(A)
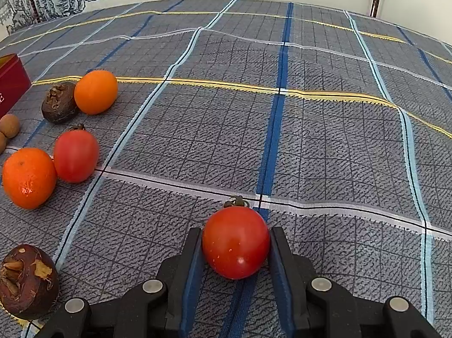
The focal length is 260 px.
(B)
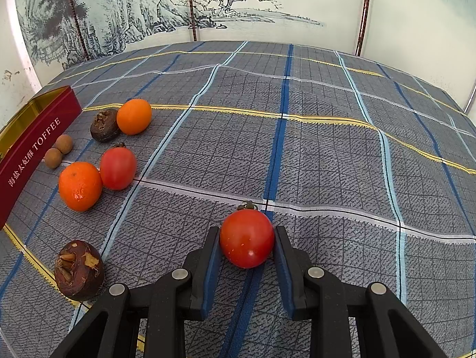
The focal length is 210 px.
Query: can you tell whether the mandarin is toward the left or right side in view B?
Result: left
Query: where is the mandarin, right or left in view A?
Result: left
